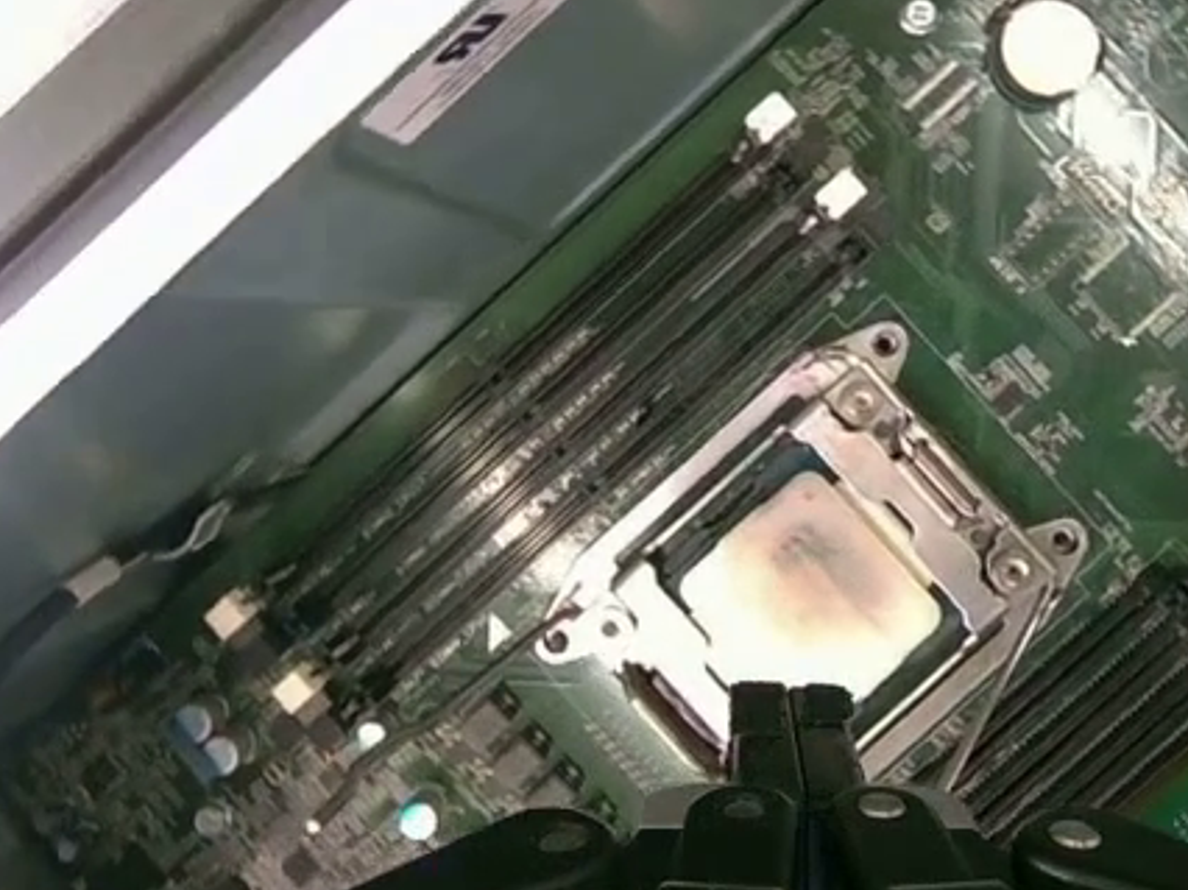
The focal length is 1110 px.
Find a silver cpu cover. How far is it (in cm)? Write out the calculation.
Position in the image: (818, 545)
Opposite edges: (661, 727), (958, 460)
Span in the image = √((958 − 661)² + (727 − 460)²) = 399 px
True span ≈ 8.2 cm
Depth = focal length × true span / span in the image = 1110 × 8.2 / 399 = 22.8 cm
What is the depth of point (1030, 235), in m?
0.23
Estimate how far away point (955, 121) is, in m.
0.23
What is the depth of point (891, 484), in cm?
22.6
